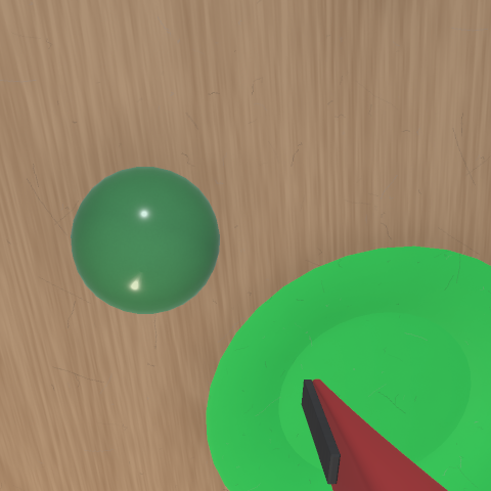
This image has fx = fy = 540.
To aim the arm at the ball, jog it 0 cm left and 2 cm up.
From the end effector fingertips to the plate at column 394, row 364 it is 20 cm.
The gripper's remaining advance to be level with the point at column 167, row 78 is 13 cm.
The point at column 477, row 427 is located 26 cm from the end effector's fingertips.
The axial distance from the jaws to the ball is 7 cm.
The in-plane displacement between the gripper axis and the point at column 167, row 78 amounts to 0 cm right and 8 cm up.
